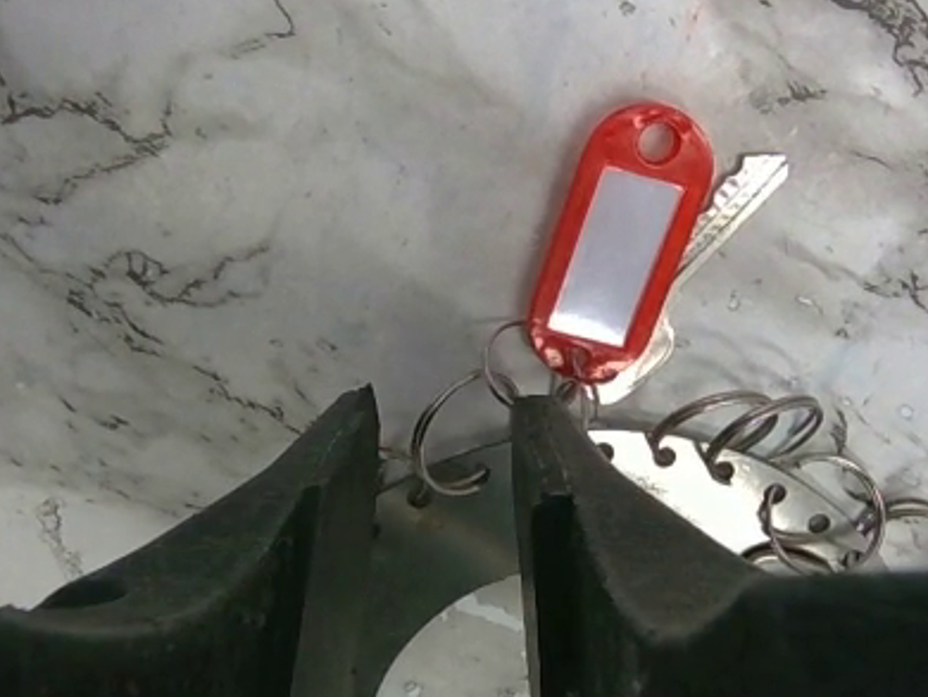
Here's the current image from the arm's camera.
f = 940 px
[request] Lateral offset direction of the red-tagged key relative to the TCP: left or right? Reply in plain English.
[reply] I'd say right.
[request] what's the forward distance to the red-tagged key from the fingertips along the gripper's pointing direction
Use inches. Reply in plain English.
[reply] 1.2 in in the pointing direction.
